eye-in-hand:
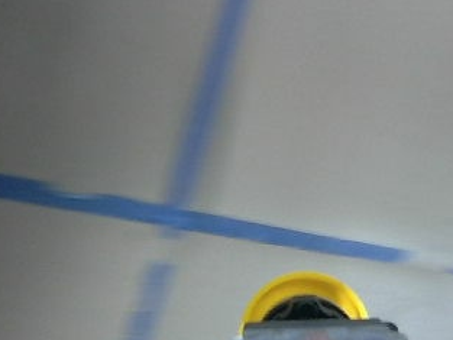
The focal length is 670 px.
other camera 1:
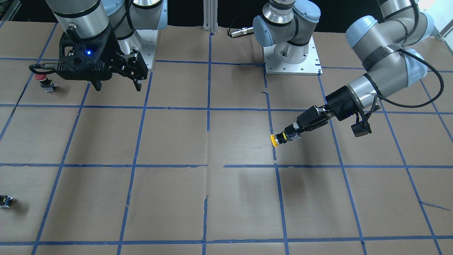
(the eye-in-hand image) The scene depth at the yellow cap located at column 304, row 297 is 19 centimeters.
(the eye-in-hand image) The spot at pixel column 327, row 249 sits 39 centimeters from the camera.
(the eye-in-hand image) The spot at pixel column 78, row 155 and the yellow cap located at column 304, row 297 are 14 centimeters apart.
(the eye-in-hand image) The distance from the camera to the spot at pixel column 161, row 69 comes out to 31 centimeters.
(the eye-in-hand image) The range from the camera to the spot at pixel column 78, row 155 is 29 centimeters.
